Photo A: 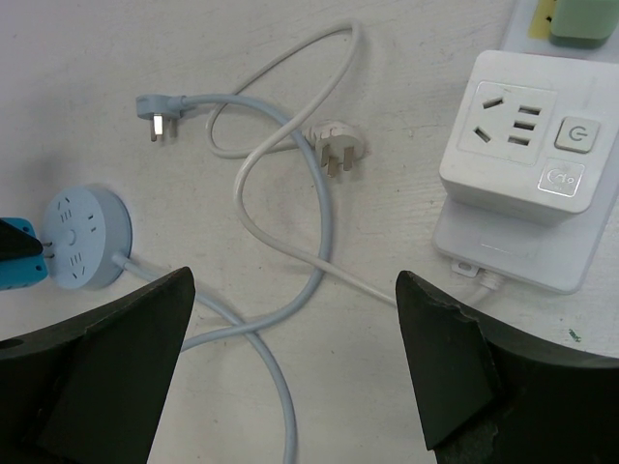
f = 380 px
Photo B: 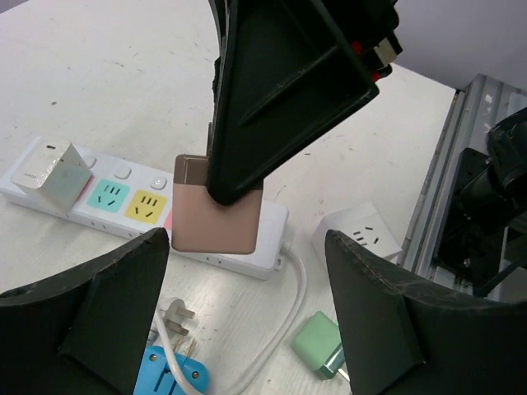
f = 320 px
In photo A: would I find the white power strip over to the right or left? Right
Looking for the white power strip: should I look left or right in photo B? Left
